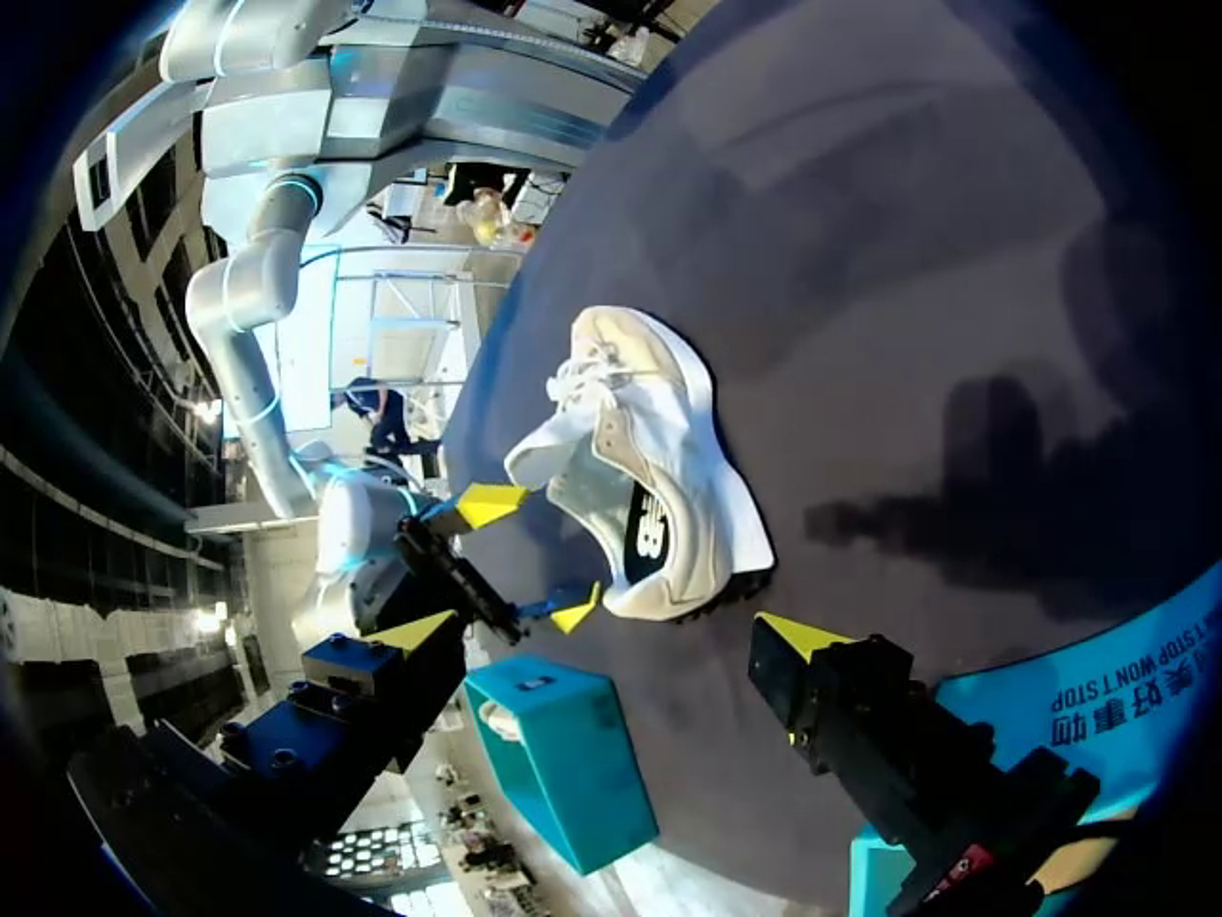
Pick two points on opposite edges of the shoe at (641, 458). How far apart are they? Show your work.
Actual size ≈ 13.9 cm
Endpoints: (558, 507), (713, 418)
Size in pixels = √((713 - 558)² + (507 - 418)²) = 179 px
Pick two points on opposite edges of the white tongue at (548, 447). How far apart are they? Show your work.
Actual size ≈ 7.3 cm
Endpoints: (514, 482), (587, 409)
Size in pixels = √((587 - 514)² + (482 - 409)²) = 103 px
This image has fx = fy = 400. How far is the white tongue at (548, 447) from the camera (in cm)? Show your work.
Depth = focal length × actual size / size in pixels = 400 × 7.3 / 103 = 28.3 cm
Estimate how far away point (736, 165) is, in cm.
25.7
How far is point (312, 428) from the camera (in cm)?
167.5
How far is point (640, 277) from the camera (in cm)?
37.4
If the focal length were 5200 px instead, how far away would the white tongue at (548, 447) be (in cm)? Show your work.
Depth = focal length × actual size / size in pixels = 5200 × 7.3 / 103 = 368.5 cm
